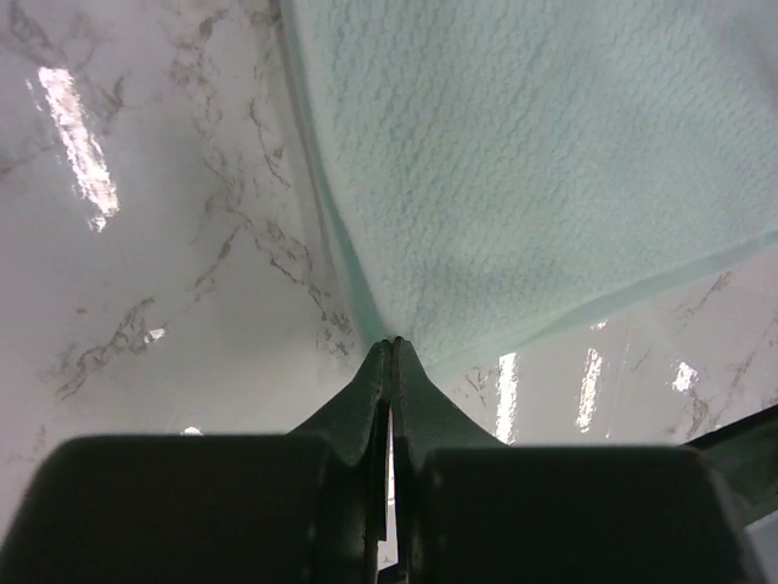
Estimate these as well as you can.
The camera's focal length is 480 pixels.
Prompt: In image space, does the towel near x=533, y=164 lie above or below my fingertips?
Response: above

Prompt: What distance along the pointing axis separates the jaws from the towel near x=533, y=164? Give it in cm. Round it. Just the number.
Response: 5

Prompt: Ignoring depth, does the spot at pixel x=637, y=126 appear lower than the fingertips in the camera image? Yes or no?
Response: no

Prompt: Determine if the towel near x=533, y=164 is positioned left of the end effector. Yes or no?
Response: no

